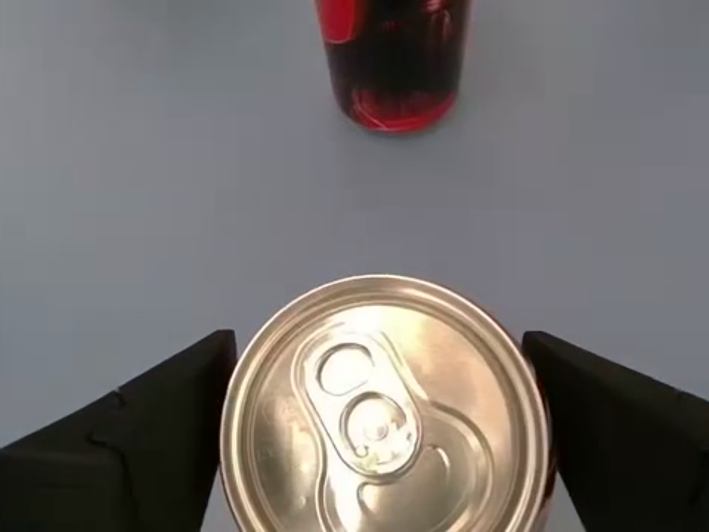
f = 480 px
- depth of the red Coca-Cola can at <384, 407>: 8.3 centimeters.
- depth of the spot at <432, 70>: 21.5 centimeters.
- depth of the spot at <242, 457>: 8.1 centimeters.
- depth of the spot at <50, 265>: 23.3 centimeters.
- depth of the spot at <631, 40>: 24.5 centimeters.
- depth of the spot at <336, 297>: 9.1 centimeters.
